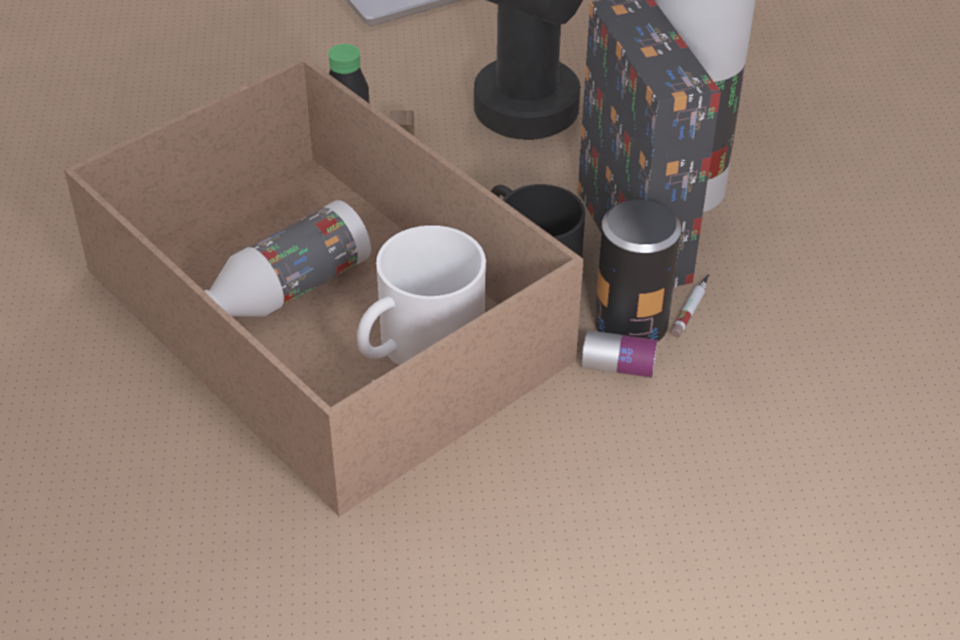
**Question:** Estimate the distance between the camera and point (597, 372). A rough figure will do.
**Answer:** Looks like 1.3 metres.

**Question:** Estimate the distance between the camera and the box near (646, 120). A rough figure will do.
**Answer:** Looks like 1.2 metres.

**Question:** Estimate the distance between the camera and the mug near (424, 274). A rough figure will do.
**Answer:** Looks like 1.3 metres.

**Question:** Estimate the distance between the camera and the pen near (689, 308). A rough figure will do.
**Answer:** Looks like 1.3 metres.

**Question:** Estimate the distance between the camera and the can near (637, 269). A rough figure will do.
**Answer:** Looks like 1.2 metres.

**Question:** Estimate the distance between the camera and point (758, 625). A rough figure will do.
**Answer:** Looks like 1.1 metres.

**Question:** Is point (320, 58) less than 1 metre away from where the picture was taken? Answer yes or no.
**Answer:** no

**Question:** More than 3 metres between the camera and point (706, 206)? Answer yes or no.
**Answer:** no

